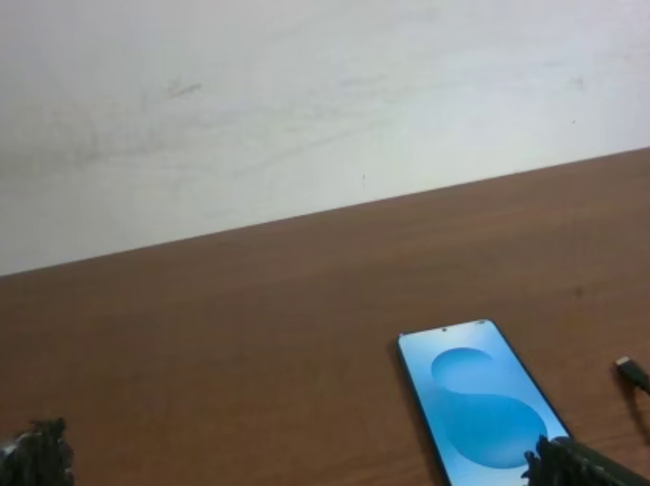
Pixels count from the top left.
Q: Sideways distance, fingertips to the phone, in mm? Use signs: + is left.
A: -109
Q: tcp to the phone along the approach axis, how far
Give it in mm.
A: 167
